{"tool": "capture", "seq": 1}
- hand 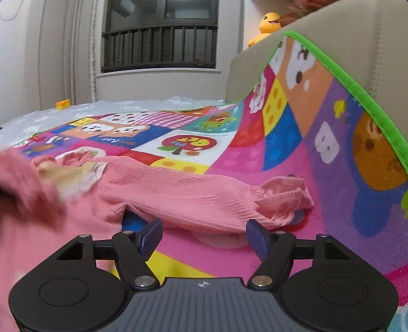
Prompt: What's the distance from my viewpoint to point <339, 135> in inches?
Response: Its depth is about 6.6 in.

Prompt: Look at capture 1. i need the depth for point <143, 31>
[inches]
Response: Point <143, 31> sits about 73.9 in away.

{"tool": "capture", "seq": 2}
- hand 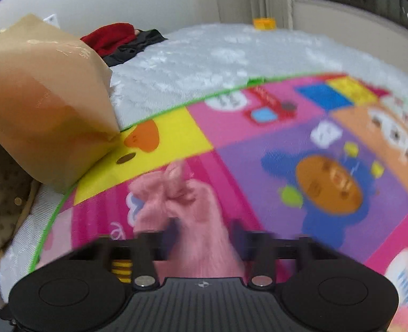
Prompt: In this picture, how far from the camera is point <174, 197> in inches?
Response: Around 6.4 in.

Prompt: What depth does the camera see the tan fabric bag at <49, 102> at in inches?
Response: The camera is 6.1 in from the tan fabric bag at <49, 102>.

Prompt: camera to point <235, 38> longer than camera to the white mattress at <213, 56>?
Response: Yes

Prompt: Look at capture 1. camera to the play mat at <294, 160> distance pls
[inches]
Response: Roughly 10.1 in from the viewpoint.

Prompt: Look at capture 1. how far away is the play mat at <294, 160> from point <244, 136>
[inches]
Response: The distance is about 8.5 in.

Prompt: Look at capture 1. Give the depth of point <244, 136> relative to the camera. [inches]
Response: Depth: 18.2 in.

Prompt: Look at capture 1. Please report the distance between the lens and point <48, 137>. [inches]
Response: About 21.3 in from the camera.

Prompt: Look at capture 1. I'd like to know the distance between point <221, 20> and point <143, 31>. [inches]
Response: About 35.8 in.

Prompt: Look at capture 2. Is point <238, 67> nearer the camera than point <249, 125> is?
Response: No

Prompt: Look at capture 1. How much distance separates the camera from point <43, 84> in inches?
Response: Close to 60.8 in.

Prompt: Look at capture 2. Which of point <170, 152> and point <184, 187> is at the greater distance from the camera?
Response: Point <170, 152> is further away.

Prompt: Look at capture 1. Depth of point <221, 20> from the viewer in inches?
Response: Depth: 67.8 in.

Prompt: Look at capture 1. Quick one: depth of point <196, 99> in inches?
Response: The depth is 83.9 in.

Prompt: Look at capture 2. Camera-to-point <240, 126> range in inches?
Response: Estimated at 10.5 in.

